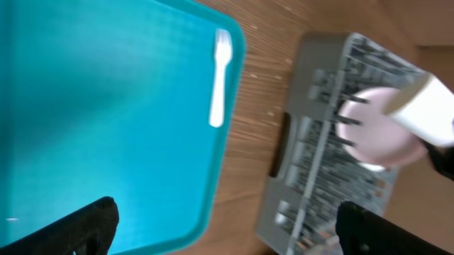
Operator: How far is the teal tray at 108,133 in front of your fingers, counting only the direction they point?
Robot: 8.1 inches
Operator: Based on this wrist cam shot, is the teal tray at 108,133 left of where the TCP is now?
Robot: Yep
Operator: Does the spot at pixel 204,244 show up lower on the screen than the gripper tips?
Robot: Yep
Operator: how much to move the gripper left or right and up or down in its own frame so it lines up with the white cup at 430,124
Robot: 10.9 inches right; 2.3 inches down
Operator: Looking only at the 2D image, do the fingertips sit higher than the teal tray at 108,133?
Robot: Nope
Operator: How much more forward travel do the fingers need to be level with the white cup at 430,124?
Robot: 8.3 inches
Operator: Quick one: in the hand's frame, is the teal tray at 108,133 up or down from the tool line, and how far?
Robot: 2.8 inches down
